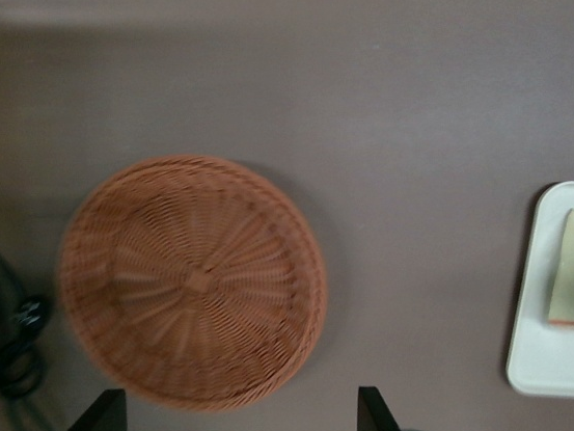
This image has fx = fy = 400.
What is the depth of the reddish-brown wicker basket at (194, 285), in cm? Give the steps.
Physical span ≈ 28.8 cm
Edge pixels: (135, 165), (252, 401)
Span in pixels = √((252 - 135)² + (401 - 165)²) = 263 px
Depth = focal length × physical span / span in pixels = 400 × 28.8 / 263 = 43.8 cm
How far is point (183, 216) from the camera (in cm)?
46.0
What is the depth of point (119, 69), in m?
0.449
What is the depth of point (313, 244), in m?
0.426
